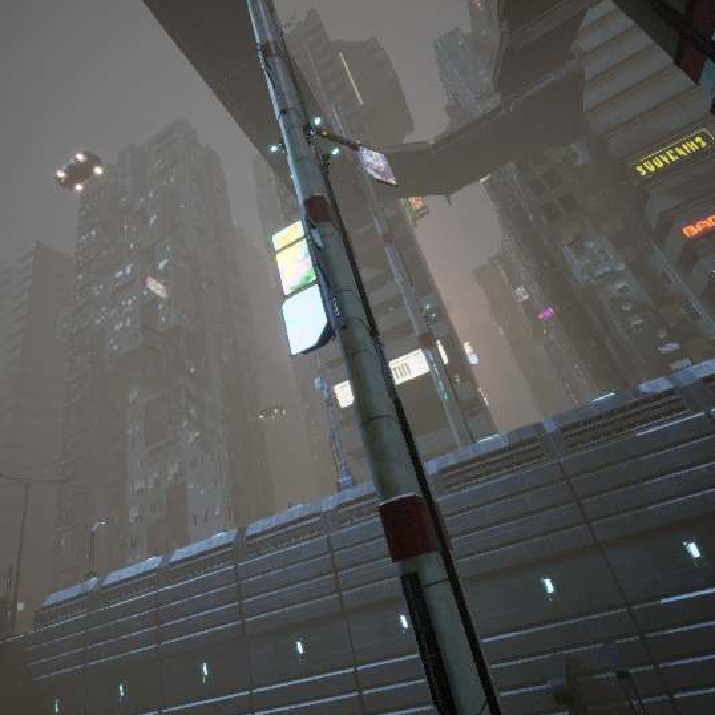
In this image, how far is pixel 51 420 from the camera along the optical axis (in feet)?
226

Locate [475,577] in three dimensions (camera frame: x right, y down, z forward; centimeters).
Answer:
(526, 990, 1867)

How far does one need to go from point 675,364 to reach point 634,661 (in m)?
19.5

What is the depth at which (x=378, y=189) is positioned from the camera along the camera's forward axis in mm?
41843

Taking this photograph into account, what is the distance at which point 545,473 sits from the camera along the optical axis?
1894 cm

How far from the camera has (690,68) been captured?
37.9 ft

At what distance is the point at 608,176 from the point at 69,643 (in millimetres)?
52442

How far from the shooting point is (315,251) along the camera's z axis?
1085cm

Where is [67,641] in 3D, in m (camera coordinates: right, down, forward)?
(-18.72, 18.32, 26.27)

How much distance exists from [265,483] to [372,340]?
4403cm

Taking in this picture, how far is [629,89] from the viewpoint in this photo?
3607 cm

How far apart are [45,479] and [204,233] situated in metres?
44.9

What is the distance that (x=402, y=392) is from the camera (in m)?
36.9

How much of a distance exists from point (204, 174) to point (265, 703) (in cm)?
7794

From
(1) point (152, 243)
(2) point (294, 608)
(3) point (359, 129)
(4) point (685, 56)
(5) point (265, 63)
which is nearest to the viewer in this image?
(4) point (685, 56)

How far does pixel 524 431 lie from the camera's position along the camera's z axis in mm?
20799

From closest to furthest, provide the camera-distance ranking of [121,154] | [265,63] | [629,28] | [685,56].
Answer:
[685,56]
[265,63]
[629,28]
[121,154]

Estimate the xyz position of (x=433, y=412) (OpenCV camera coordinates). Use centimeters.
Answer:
(615, 455, 3431)

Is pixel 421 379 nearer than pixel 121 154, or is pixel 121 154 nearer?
pixel 421 379

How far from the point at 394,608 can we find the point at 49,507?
67415 mm

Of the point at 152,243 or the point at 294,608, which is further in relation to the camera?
the point at 152,243

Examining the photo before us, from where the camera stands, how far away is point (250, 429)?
52748 mm

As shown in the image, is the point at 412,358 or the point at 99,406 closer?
the point at 412,358
